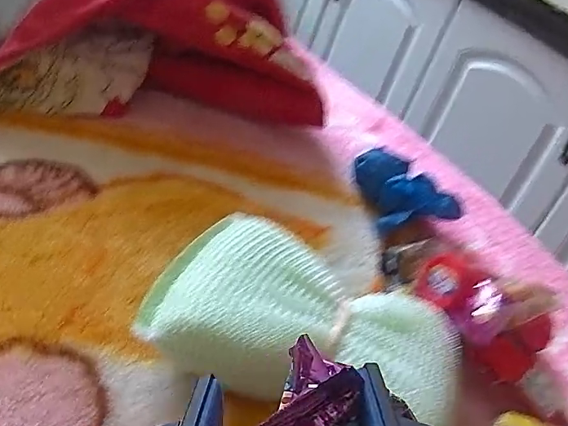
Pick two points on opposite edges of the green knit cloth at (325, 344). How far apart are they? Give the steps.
Actual span ≈ 12.9 cm
Endpoints: (169, 266), (453, 408)
Span in pixels = sqrt((453 - 169)^2 + (408 - 266)^2) = 318 px
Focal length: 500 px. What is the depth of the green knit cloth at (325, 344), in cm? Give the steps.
Depth = focal length * actual span / span in pixels = 500 * 12.9 / 318 = 20.3 cm
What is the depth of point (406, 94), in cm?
104.6
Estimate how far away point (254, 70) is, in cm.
34.0
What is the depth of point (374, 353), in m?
0.189
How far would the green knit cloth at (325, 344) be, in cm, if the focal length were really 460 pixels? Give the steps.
Depth = focal length * actual span / span in pixels = 460 * 12.9 / 318 = 18.7 cm
